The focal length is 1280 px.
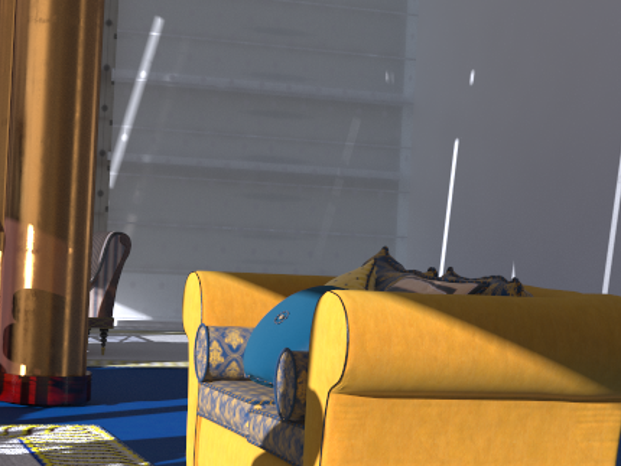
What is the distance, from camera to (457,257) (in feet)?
43.9

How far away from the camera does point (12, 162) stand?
6993 mm

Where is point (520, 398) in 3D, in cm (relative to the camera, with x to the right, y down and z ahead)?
(60, 48, 372)

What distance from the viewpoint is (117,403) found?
727 centimetres

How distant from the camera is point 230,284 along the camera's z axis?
16.2ft

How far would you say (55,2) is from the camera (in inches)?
272

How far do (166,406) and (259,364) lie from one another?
313 cm

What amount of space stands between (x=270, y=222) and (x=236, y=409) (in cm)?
962

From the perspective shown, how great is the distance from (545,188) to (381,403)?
8554mm

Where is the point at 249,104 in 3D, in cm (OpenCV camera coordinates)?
(-67, -139, 1382)

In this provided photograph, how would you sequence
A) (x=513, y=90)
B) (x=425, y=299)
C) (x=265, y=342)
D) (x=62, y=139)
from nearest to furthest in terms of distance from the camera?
(x=425, y=299) < (x=265, y=342) < (x=62, y=139) < (x=513, y=90)

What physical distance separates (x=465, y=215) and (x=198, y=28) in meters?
3.45

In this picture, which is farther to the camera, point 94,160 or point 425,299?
point 94,160

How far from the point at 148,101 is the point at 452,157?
3262mm

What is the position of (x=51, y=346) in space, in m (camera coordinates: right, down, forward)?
(-1.41, 0.62, 6.92)

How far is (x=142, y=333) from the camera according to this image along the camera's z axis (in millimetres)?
12462

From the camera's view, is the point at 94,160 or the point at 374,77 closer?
the point at 94,160

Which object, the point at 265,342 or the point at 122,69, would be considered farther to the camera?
the point at 122,69

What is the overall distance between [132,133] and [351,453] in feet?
33.2

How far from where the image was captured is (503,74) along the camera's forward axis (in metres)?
12.7

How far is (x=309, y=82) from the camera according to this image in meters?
14.1

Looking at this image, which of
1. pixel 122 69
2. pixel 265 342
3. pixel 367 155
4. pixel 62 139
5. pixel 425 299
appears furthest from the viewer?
pixel 367 155

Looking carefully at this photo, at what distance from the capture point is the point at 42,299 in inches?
272
